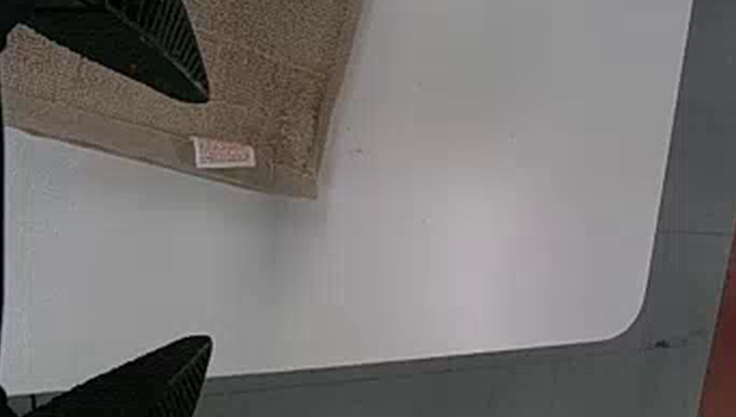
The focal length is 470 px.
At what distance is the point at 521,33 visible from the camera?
12.14 inches

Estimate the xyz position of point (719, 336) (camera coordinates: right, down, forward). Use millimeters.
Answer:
(1376, 502, 1726)

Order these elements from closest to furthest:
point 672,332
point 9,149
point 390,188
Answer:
point 9,149
point 390,188
point 672,332

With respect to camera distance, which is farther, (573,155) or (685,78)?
(685,78)

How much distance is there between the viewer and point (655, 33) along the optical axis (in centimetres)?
34.8

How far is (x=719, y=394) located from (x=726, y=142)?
1023 millimetres

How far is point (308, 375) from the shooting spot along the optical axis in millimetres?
1172

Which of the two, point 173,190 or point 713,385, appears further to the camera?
point 713,385

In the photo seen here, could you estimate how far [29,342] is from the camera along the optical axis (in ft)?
0.78

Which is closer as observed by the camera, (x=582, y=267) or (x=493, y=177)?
(x=493, y=177)

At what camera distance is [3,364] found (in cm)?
23.5

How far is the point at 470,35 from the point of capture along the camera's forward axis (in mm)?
296

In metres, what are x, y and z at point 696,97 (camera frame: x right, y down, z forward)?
(1.090, -0.368, 1.486)

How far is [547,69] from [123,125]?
26.4 cm

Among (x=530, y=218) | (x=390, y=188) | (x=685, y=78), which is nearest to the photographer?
(x=390, y=188)

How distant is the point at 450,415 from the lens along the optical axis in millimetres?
1333

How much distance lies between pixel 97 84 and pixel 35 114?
2.9 centimetres

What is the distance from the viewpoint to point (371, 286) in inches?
11.67

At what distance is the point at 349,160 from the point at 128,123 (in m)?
0.12

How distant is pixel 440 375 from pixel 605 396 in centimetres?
68.9

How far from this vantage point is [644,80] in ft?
1.15

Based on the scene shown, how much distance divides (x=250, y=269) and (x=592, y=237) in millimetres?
257

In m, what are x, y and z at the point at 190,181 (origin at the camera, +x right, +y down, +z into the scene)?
(-0.093, -0.014, 0.252)
